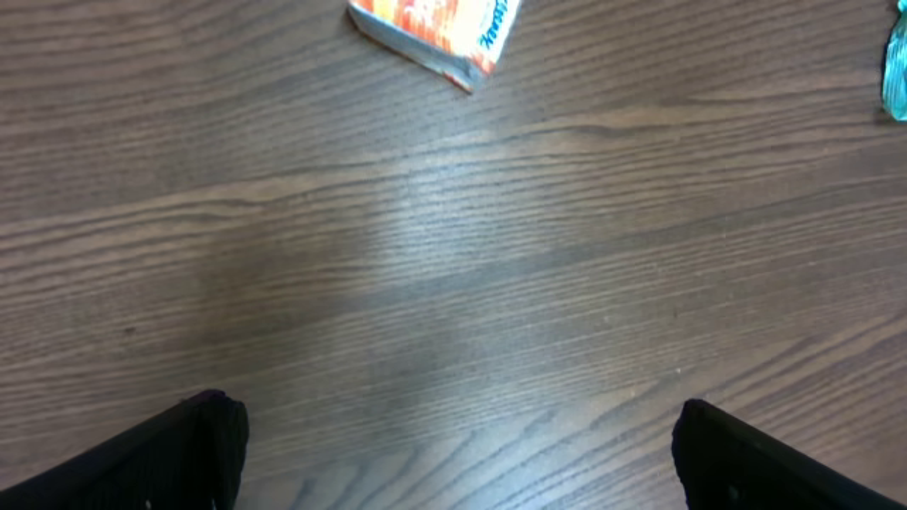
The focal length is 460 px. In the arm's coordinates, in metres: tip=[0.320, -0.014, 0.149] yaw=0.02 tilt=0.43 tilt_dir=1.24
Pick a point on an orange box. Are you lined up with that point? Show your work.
Orange box: pixel (448, 33)
Spot straight below the gripper: (408, 304)
Gap right in the image ≈ 0.017 m
Gap up in the image ≈ 0.133 m
Image right, in the arm's axes = (cos(yaw), sin(yaw)) = (cos(0.02), sin(0.02)) = (1.000, 0.020)
Image up, in the arm's axes = (-sin(yaw), cos(yaw)) = (-0.020, 1.000)
Move = gap right × image right + gap up × image up = 0.017 × (1.000, 0.020) + 0.133 × (-0.020, 1.000) = (0.014, 0.133) m
Target = tip + move = (0.320, -0.014) + (0.014, 0.133) = (0.334, 0.119) m
Distance to move = √(0.014² + 0.133²) = 0.134 m
Lined up (within 0.02 m)? 0.134 ≥ 0.02, so no
